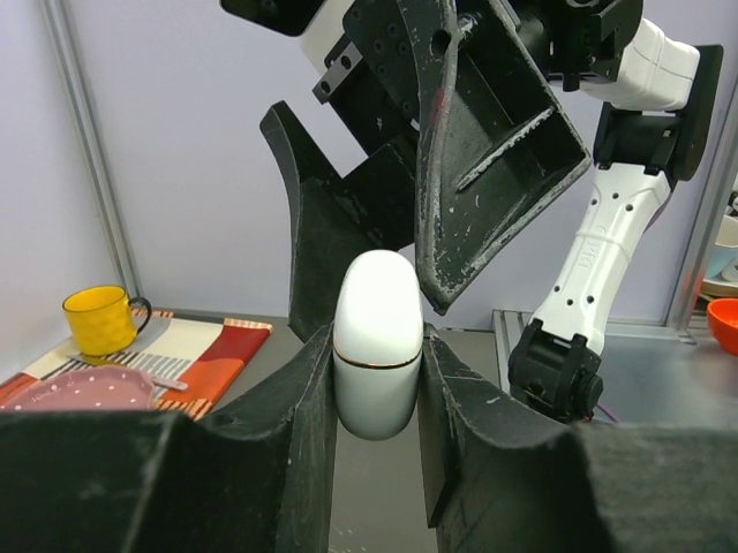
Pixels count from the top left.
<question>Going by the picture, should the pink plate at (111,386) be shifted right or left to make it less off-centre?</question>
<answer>Right</answer>
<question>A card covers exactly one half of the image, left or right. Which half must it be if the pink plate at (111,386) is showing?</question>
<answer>Right</answer>
